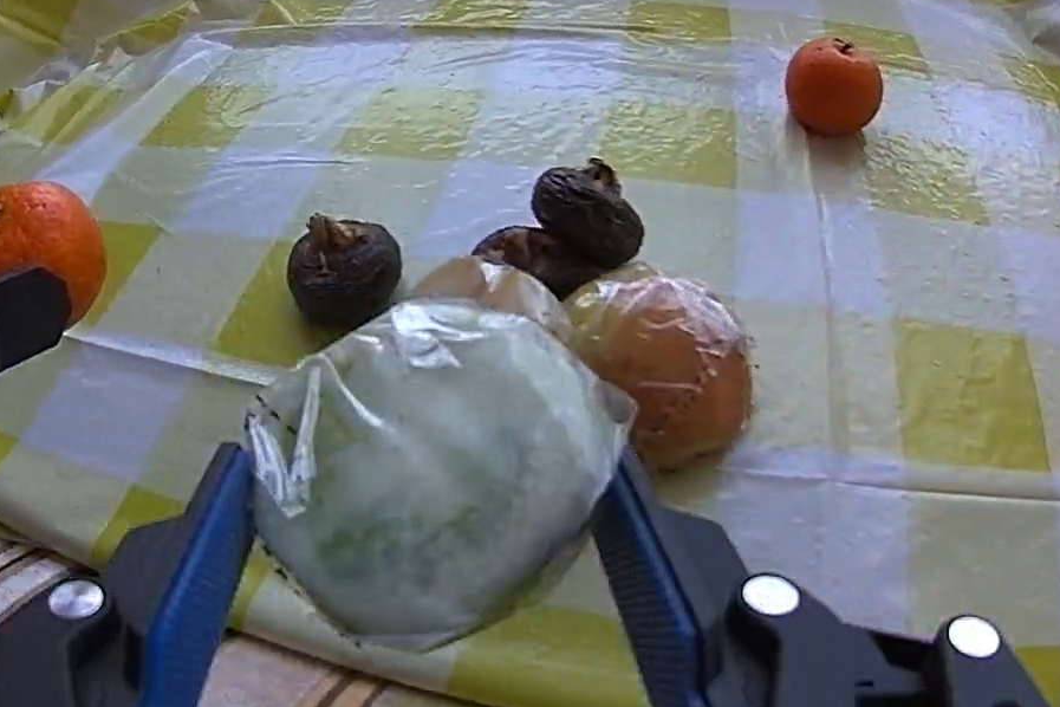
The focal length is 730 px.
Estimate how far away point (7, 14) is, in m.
0.428
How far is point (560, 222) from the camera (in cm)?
22.4
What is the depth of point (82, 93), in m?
0.403
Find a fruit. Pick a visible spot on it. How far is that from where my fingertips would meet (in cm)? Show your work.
Where the fingertips would meet: at (432, 478), depth ≈ 12.9 cm
Fruit: at (583, 211), depth ≈ 22.0 cm
Forward = object depth - fingertip depth = 22.0 - 12.9 = 9.1 cm
Right of the fingertips ≈ 4.7 cm
Down from the fingertips ≈ -5.7 cm
Distance = √(forward² + right² + down²) = √(9.1² + 4.7² + (-5.7)²) = 11.7 cm
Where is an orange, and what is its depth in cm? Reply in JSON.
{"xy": [12, 227], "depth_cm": 14.5}
